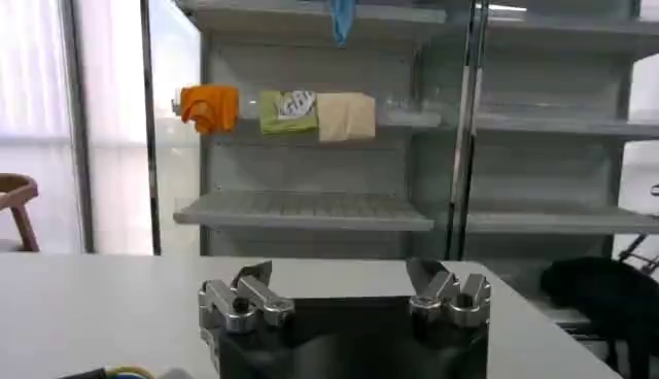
- Determine whether the cloth seen at column 209, row 102 is narrower than 9 cm. (Y/N)
- N
